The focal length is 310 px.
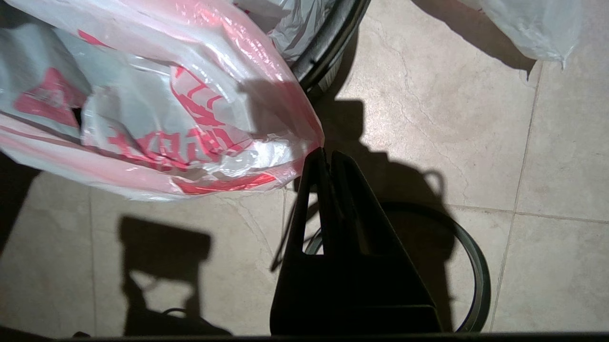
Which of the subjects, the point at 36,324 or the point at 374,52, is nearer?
the point at 374,52

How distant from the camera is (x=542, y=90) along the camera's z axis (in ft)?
1.220

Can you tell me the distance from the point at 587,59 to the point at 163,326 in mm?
692

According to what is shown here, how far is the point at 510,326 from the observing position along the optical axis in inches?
16.92

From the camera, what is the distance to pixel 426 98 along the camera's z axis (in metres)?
0.390

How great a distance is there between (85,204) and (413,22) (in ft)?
1.759

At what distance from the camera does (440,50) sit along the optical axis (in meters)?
0.379

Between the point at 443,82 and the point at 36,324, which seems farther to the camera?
the point at 36,324

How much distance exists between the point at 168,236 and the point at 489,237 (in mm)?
456

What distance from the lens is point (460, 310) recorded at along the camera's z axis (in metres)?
0.424

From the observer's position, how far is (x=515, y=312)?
0.418 meters

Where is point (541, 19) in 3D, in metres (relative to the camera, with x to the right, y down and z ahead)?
(0.217, -0.141, 0.279)

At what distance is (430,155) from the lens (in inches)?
15.73

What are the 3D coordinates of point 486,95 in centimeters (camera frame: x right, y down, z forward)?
(22.7, -9.6, 38.0)

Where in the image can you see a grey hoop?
(476, 271)

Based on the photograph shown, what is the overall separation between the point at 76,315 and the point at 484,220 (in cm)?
65.6

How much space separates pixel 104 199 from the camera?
462mm
